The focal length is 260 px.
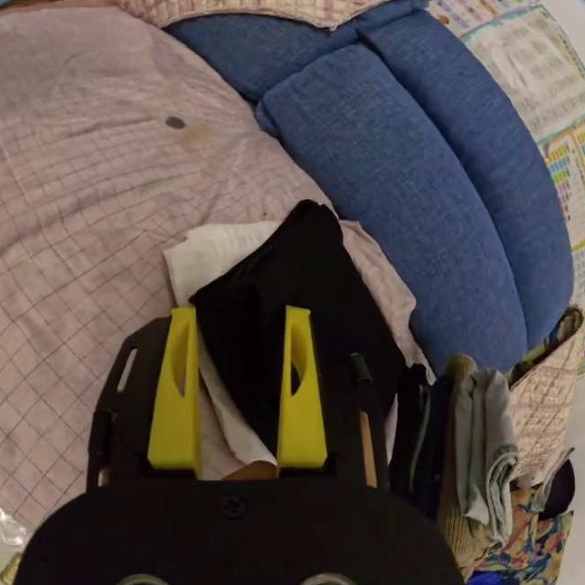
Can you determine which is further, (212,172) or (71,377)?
(212,172)

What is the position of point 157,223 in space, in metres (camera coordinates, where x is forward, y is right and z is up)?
(0.287, -0.167, 0.090)

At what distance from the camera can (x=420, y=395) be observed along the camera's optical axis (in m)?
0.53

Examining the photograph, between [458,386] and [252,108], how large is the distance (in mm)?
882

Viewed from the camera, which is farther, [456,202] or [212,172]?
[456,202]

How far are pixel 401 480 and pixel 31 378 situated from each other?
53.6 cm

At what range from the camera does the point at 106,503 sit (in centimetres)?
3.3

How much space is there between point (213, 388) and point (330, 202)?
0.56 m

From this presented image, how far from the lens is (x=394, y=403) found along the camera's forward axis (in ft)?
1.55

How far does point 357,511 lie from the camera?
4.2 centimetres

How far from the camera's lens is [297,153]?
61.5cm

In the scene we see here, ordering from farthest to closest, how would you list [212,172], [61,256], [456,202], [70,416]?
[456,202] → [212,172] → [61,256] → [70,416]

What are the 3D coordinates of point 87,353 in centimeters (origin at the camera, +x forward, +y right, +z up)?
(17.8, -18.4, -5.3)

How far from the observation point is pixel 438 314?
0.68 metres

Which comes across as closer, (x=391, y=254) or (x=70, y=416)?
(x=70, y=416)

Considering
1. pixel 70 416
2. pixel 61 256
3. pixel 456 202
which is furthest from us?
pixel 456 202

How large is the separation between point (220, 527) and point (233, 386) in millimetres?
226

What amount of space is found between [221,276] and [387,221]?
0.49 m

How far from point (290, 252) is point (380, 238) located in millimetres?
380

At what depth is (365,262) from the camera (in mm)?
616

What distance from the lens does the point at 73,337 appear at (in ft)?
0.57

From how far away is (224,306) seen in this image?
0.817ft

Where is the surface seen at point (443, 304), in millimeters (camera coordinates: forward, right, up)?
(661, 427, -26)
